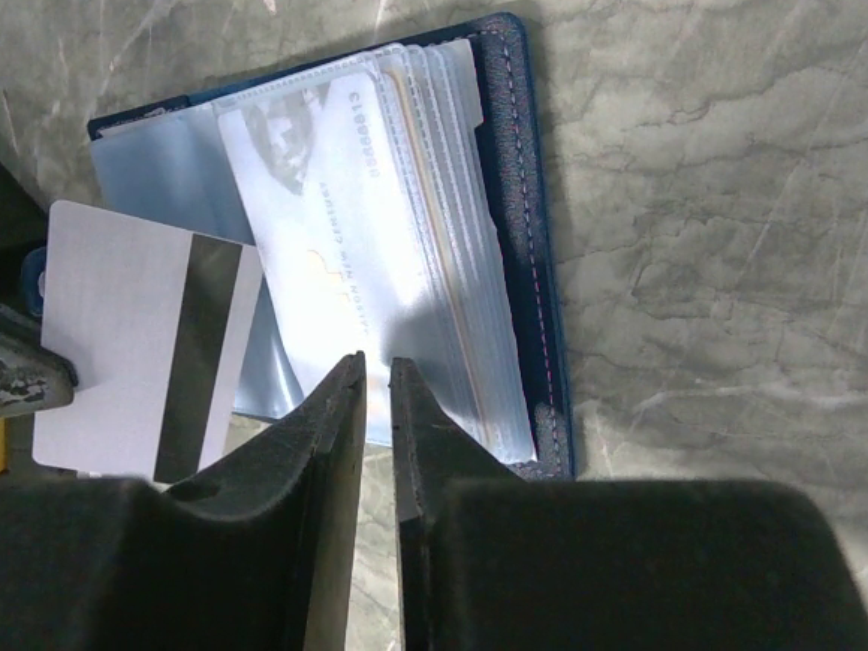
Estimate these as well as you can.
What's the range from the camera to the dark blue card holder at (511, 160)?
13.0 cm
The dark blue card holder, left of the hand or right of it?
right
